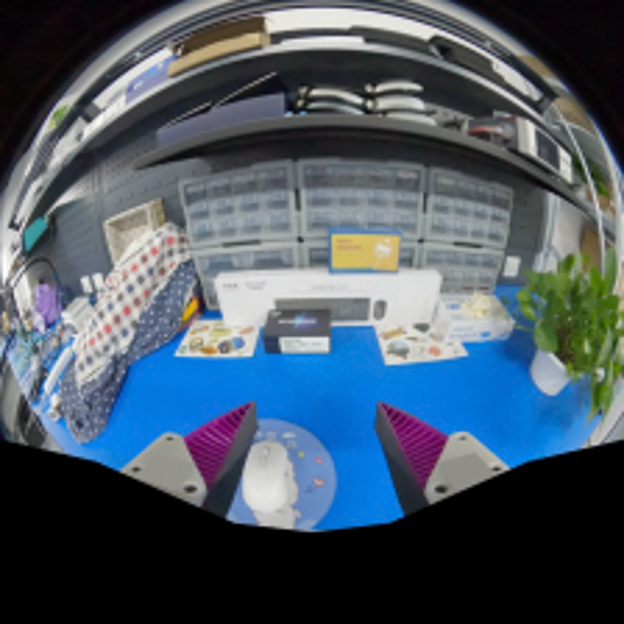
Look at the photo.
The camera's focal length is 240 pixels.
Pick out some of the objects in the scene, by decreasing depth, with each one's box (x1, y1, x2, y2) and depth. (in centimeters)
1. sticker sheet: [176, 320, 259, 359]; 57.4 cm
2. cardboard box: [214, 267, 443, 326]; 53.6 cm
3. sticker sheet: [376, 326, 468, 365]; 52.5 cm
4. small black box: [265, 309, 332, 354]; 50.9 cm
5. clear plastic drawer organizer: [181, 162, 298, 248]; 49.5 cm
6. tissue box: [429, 295, 515, 343]; 48.8 cm
7. yellow blue box: [329, 228, 401, 273]; 48.2 cm
8. checkered cloth: [75, 223, 189, 387]; 48.0 cm
9. clear plastic drawer organizer: [423, 170, 513, 248]; 46.6 cm
10. round blue mouse pad: [226, 418, 337, 529]; 30.9 cm
11. white computer mouse: [242, 443, 290, 513]; 29.7 cm

